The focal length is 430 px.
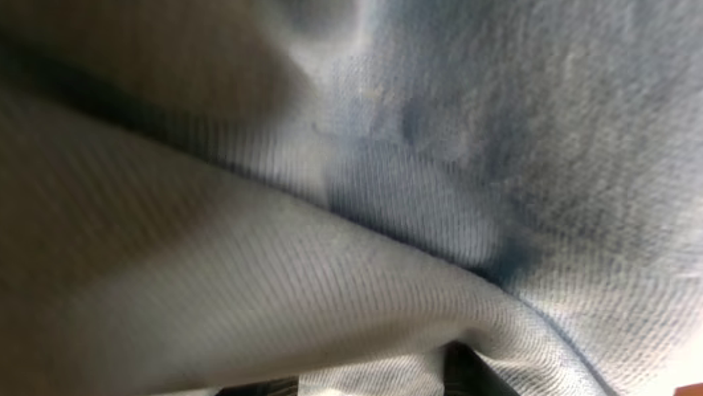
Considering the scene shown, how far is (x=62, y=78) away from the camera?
58 millimetres

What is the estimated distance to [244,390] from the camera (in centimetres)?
6.9

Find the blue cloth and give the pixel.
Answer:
[479, 145]

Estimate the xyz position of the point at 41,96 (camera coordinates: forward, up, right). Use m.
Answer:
(0.059, 0.013, -0.041)

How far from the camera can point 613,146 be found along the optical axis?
0.216ft

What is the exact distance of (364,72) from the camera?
0.06 m

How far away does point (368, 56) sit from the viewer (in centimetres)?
6.3

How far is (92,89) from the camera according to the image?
60 mm

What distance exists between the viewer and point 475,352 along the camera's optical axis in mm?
89

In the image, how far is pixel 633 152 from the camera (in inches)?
2.61

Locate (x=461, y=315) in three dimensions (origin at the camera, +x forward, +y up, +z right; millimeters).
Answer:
(80, -23, 21)
